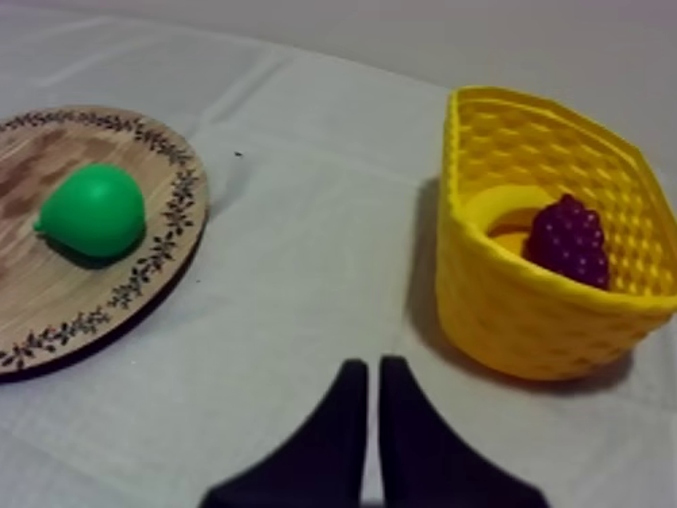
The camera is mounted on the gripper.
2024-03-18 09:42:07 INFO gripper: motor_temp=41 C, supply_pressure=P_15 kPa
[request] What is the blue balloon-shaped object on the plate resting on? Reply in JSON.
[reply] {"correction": "The balloon-shaped object on the plate is green, not blue.", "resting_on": "a round plate with a wood-like surface and a dark leafy border"}
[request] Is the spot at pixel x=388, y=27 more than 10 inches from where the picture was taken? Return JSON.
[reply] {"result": true}
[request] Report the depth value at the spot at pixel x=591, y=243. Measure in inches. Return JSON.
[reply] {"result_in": 14}
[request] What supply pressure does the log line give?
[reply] P_15 kPa
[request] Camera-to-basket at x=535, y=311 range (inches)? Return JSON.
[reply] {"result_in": 10}
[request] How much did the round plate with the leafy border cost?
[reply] The photo can't show what the plate cost.
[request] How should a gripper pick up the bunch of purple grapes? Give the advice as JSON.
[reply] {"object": "bunch of purple grapes", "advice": "Come in from above, close the fingers gently around the bunch, and lift straight up so it clears the rim around it."}
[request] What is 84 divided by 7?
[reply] 12
